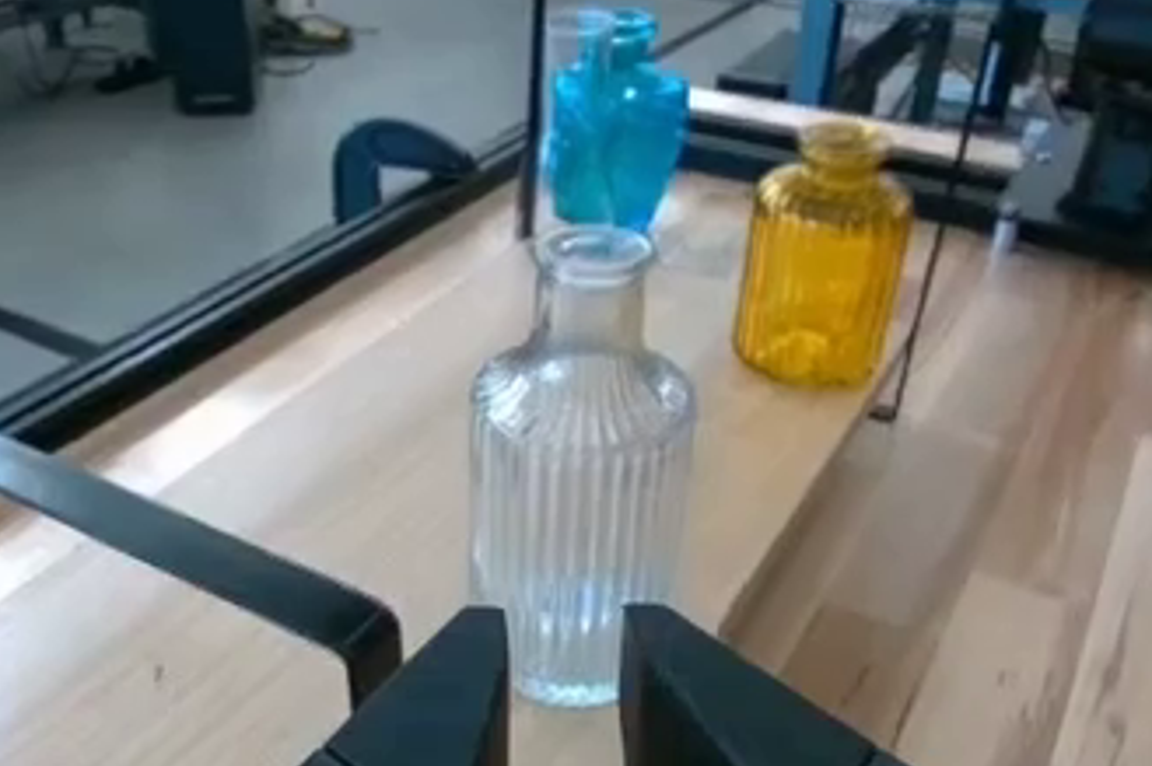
<question>What's the depth to the amber-yellow vase at [835, 215]? Measure in inches. Tell me briefly.</question>
<answer>Looks like 17.2 inches.</answer>
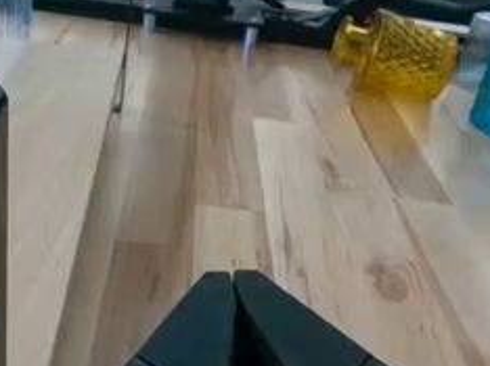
<question>What's the depth to the yellow vase? Measure in inches. Tell me briefly.</question>
<answer>Looks like 24.0 inches.</answer>
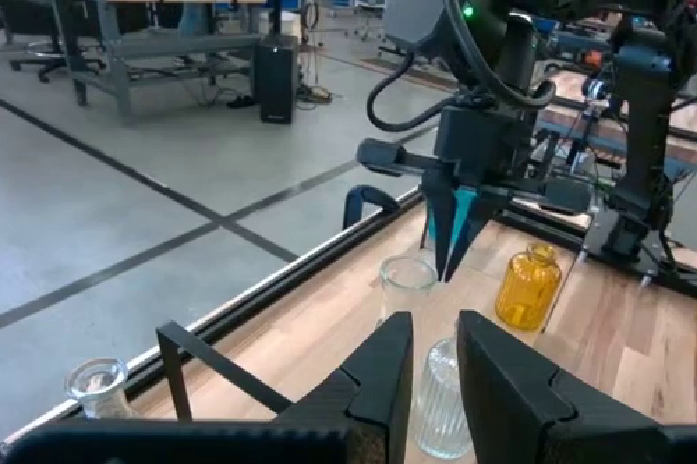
<question>What's the depth to the yellow vase at [533, 273]? Measure in inches. Tell me briefly.</question>
<answer>Looks like 19.9 inches.</answer>
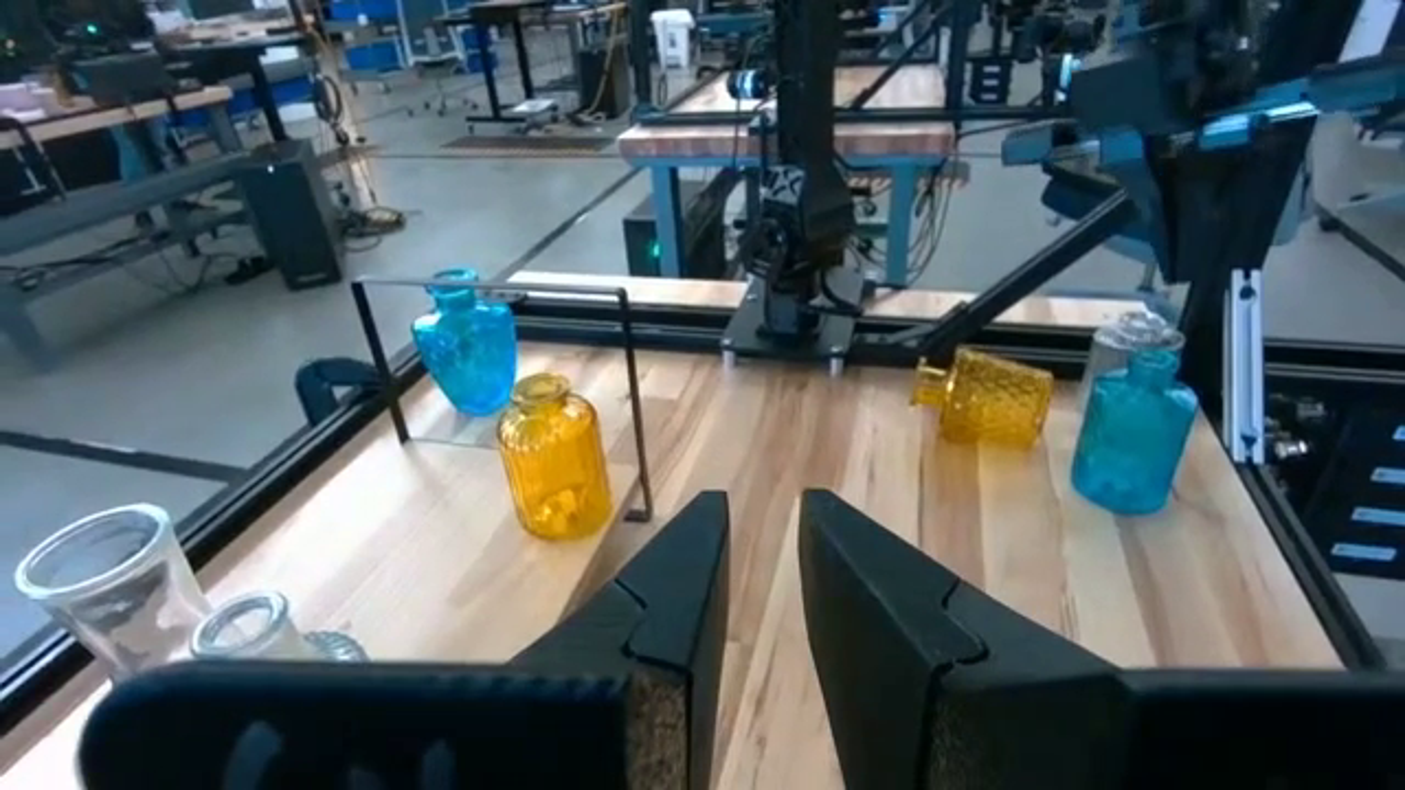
<question>What's the depth to the yellow vase at [549, 426]? Measure in inches. Tell me briefly.</question>
<answer>Looks like 16.5 inches.</answer>
